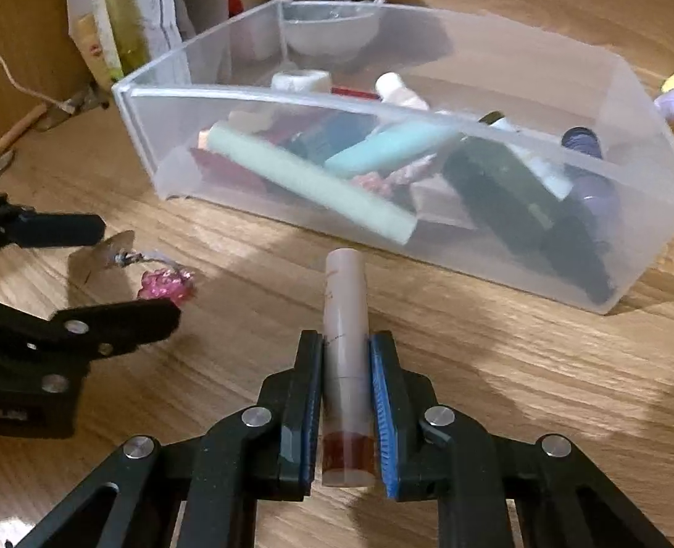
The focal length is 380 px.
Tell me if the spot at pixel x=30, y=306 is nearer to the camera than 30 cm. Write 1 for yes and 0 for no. 1
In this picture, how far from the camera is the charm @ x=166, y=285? 16.9 cm
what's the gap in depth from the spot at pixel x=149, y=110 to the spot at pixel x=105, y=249 3.4 cm
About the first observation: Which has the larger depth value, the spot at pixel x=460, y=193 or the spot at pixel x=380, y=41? the spot at pixel x=380, y=41
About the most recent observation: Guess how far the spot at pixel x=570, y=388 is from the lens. 12.6 cm
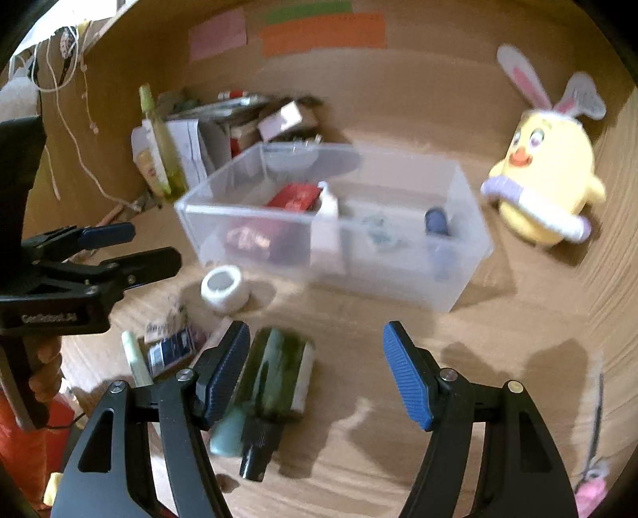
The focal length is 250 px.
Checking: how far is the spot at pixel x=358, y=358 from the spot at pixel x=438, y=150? 34.1 cm
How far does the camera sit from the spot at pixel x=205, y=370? 7.3 cm
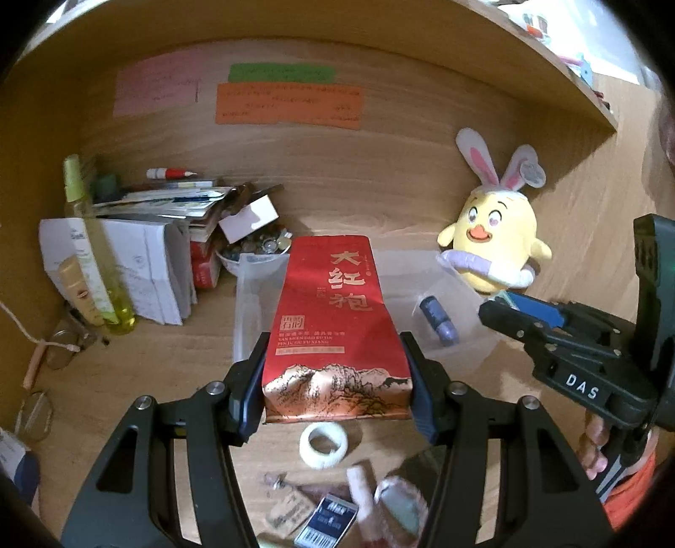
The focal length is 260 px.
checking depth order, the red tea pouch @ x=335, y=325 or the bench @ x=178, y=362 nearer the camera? the red tea pouch
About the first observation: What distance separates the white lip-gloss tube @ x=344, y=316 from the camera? 12.4 cm
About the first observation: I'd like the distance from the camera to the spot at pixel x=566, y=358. 13.4 cm
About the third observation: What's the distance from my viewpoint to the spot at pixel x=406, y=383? 8.5 cm
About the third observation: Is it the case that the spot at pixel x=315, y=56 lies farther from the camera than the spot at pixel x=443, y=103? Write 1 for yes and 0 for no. 0
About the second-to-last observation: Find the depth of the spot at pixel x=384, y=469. 10.7 cm
